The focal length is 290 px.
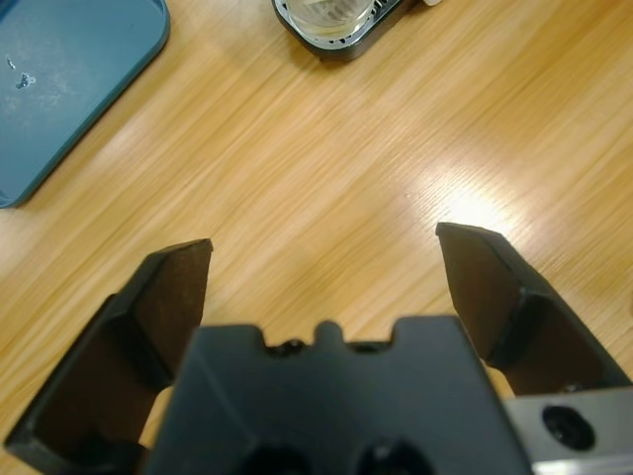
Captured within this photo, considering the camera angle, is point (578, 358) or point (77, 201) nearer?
point (578, 358)

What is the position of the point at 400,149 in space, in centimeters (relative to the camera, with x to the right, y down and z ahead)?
(6.3, -8.8, 24.2)

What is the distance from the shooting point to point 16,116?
0.254 meters

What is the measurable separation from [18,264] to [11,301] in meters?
0.035

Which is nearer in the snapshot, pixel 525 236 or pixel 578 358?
pixel 578 358

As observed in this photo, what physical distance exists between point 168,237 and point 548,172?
32.1 cm

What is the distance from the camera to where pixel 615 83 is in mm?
230

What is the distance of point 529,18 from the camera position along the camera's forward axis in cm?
23.3

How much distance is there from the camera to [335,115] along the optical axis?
0.244 meters

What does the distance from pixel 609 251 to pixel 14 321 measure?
1.725ft

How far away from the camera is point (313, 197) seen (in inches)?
9.72

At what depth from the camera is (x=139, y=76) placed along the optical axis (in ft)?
0.821

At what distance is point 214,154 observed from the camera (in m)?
0.250

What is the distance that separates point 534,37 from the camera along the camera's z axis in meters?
0.233

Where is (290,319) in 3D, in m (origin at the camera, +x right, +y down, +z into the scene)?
(-0.028, 0.054, 0.252)

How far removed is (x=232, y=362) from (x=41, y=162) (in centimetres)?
32.4
